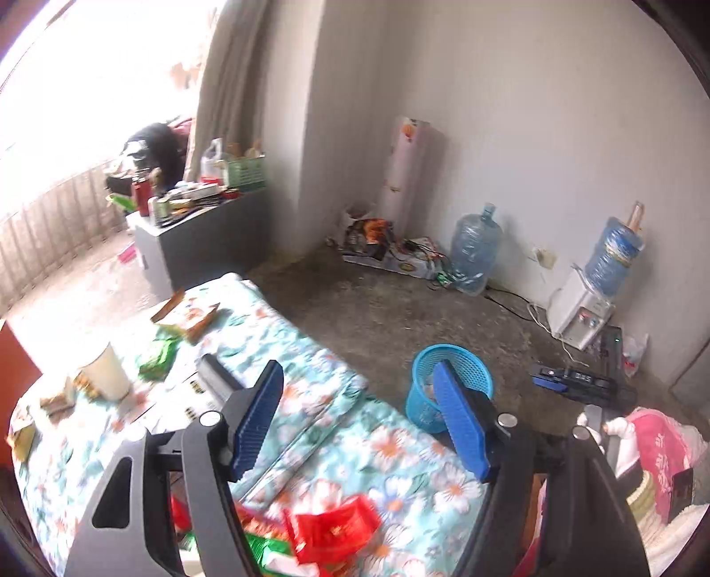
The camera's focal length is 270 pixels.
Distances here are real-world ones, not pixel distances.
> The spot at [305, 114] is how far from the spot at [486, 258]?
110 cm.
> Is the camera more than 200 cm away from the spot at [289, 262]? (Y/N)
N.
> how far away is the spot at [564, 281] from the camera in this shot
126 cm.
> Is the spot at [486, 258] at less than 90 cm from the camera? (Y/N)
N.
